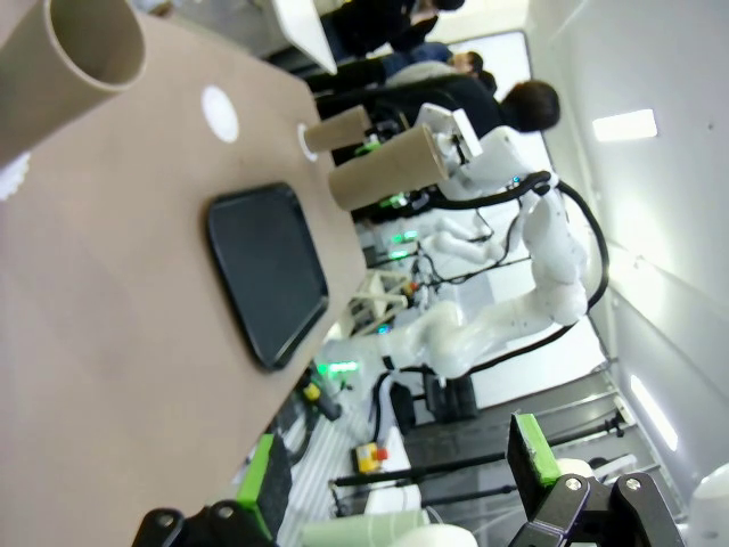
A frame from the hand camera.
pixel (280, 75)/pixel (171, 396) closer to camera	pixel (171, 396)
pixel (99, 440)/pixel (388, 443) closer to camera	pixel (99, 440)
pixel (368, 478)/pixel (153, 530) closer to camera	pixel (153, 530)
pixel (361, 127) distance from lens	91.0 cm
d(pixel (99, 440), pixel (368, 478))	62.7 cm
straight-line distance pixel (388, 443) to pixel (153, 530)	129.2 cm
